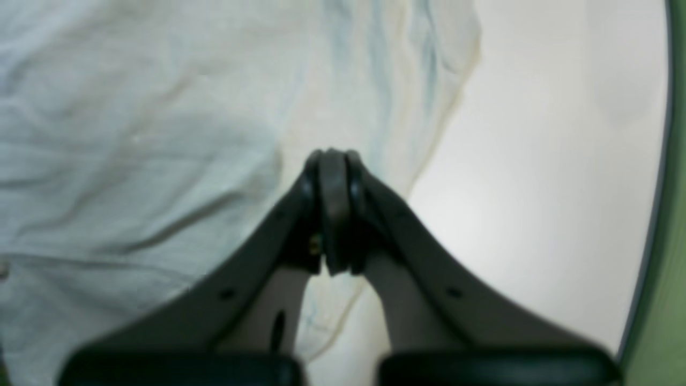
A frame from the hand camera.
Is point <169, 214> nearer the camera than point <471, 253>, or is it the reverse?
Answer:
point <169, 214>
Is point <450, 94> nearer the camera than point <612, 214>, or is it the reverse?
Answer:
point <450, 94>
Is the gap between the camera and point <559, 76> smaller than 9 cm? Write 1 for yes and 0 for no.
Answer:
0
